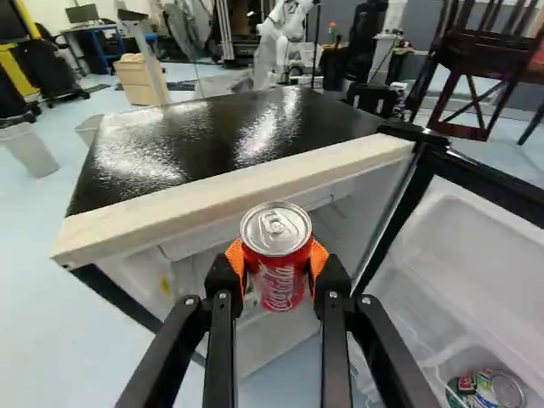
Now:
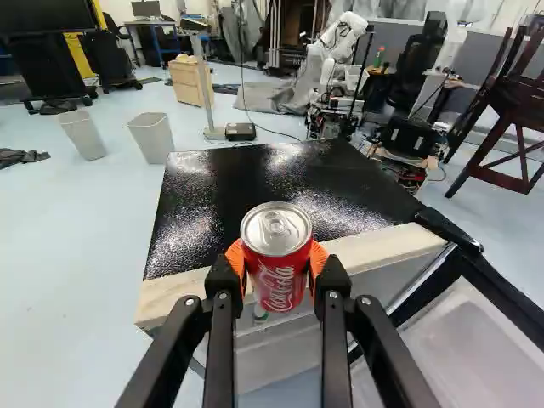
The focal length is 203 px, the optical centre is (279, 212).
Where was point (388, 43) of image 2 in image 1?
[337, 17]
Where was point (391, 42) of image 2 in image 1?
[339, 15]
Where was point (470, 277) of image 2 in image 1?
[442, 171]
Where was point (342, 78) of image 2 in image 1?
[299, 58]
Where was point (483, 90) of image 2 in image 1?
[432, 51]
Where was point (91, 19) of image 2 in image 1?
[21, 28]
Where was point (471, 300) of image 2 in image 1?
[447, 193]
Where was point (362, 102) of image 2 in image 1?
[321, 78]
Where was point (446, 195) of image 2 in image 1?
hidden
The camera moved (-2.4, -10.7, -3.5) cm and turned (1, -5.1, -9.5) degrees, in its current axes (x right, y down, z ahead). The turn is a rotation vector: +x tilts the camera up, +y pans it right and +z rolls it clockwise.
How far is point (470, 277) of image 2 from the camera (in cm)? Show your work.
In image 1: (442, 171)
Lens distortion: small
Corrected for the turn = (442, 171) rotated by (-1, 5.1, 9.5) degrees = (478, 203)
Disparity in y = 203 - 277 = -74 px
Pixels from centre = 203 - 212 = -9 px
Depth = (focal length * move down - pixels from centre * move ahead) / disparity = (203 * (-10.7) - (-9) * (-3.5)) / (-74) = (-2172.1 - 31.5) / (-74) = -2203.6 / (-74) = 29.8 cm
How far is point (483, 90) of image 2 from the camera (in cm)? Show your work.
In image 1: (432, 51)
Lens distortion: too large to triangulate
Depth by eye: about 173.6 cm
